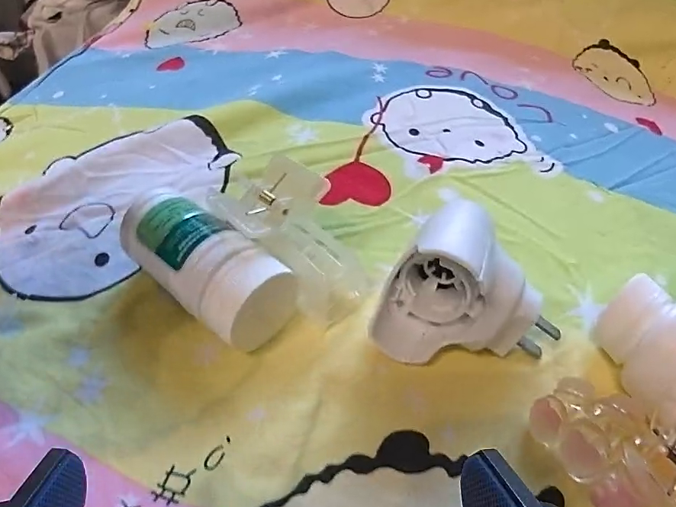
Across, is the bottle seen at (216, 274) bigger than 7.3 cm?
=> No
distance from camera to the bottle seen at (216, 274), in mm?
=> ~170 mm
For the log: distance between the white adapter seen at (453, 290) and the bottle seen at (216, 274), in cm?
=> ~8.8 cm
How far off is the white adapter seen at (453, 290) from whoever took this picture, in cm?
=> ~16.6 cm
